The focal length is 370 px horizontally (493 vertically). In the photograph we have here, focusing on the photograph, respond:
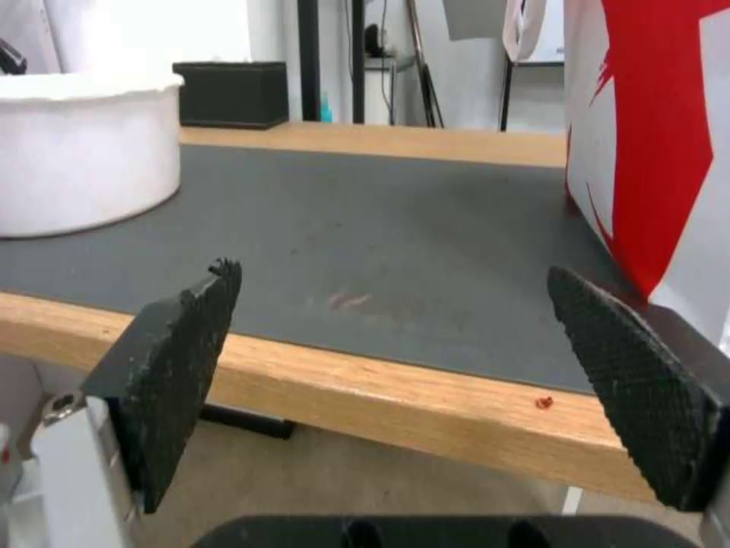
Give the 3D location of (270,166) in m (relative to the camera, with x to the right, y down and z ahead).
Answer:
(-0.134, -0.112, 0.519)

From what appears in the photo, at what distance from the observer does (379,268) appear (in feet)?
0.957

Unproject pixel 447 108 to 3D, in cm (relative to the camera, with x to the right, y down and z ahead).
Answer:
(63.1, -97.1, 291.9)

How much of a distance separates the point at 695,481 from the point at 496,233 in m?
0.281

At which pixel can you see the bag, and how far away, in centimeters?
[646, 137], 20.0 centimeters

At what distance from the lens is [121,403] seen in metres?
0.068

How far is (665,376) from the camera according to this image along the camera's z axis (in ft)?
0.255

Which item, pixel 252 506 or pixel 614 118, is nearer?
pixel 614 118

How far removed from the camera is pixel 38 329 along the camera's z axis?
251 millimetres

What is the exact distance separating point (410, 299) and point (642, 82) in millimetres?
159

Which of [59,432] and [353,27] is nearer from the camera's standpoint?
[59,432]

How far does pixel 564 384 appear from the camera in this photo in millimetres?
196

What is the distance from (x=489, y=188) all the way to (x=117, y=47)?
957 millimetres

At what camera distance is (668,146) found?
18.8 cm

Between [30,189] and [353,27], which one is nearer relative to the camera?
[30,189]

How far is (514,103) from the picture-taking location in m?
2.774

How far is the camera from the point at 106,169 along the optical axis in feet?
1.064

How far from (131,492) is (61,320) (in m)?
0.245
